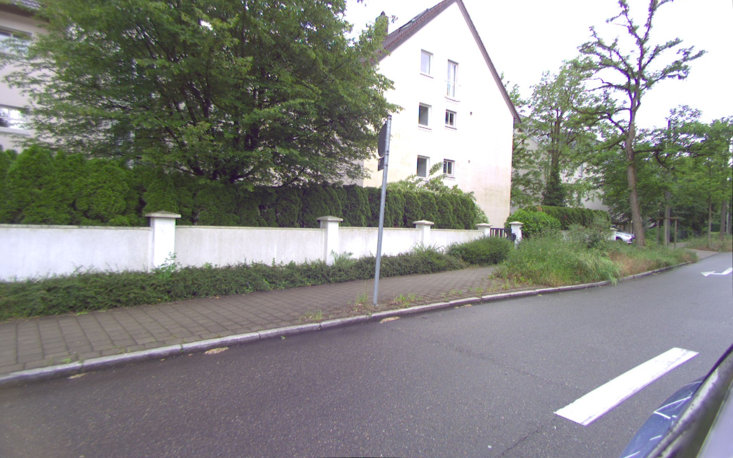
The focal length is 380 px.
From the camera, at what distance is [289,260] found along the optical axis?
896 cm

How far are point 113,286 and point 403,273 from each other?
665 cm

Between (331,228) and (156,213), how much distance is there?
13.2 ft

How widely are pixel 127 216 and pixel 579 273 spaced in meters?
10.6

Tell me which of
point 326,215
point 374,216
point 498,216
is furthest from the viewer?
point 498,216

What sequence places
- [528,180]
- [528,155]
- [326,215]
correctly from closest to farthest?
[326,215], [528,180], [528,155]

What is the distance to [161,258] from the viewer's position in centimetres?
704

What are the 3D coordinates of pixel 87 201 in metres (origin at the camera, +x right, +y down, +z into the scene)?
(-4.81, -0.39, 6.64)

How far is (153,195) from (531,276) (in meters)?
8.75

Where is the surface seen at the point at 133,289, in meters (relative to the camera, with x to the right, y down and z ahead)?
(-3.67, 1.00, 6.09)

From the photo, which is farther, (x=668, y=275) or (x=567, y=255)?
(x=668, y=275)

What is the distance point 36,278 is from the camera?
5852mm

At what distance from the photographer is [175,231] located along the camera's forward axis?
729 centimetres

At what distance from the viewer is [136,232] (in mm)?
6849

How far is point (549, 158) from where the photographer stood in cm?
2851

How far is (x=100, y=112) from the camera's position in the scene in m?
6.53

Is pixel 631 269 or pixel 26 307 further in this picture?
pixel 631 269

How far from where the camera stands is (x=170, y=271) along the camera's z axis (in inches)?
277

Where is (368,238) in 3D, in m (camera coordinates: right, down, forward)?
(0.21, 0.39, 10.72)

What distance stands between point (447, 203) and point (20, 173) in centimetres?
1149

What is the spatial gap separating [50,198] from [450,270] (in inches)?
374

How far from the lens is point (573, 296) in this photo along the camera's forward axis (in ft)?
26.7

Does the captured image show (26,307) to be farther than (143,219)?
No
